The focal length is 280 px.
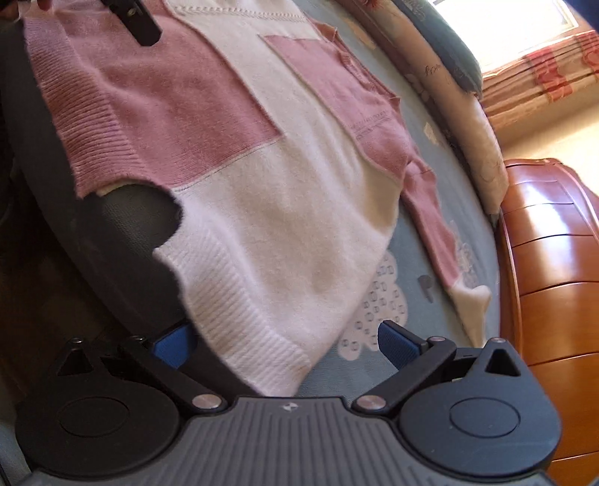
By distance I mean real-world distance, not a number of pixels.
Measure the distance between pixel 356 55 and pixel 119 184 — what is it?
59.6cm

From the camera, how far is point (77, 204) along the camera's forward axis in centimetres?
12.1

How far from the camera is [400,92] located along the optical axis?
60.0 centimetres

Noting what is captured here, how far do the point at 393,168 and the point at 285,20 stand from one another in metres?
0.297

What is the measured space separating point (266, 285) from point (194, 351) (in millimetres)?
60

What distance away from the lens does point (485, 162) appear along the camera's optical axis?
0.799 m

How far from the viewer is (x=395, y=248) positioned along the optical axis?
29.4 cm

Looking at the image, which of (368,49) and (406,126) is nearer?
(406,126)

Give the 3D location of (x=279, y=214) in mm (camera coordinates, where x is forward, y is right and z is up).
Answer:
(193, -7, 30)

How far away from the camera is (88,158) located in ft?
0.384

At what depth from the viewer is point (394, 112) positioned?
1.431 feet

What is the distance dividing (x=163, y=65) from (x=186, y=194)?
0.119 m

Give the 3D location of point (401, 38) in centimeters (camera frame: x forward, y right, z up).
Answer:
(67.4, 38.4, 74.6)

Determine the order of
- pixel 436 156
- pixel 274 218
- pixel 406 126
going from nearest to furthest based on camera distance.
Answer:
1. pixel 274 218
2. pixel 406 126
3. pixel 436 156

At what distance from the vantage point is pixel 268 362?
144 millimetres

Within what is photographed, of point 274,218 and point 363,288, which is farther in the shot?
point 363,288

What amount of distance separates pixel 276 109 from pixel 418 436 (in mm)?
252

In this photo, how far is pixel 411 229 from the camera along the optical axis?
1.094ft

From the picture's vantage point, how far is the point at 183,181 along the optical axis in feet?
0.506

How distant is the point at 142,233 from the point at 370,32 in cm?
104.6

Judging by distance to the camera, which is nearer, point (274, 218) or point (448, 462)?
point (448, 462)

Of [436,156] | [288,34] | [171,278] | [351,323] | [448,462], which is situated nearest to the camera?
[448,462]

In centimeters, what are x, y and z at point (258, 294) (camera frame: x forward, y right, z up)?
(16.5, -1.8, -2.3)
